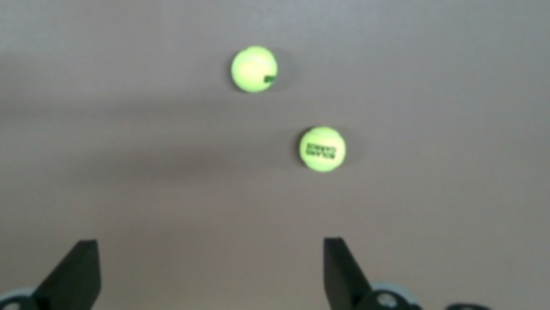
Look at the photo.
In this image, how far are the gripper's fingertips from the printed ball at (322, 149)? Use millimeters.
around 421 mm
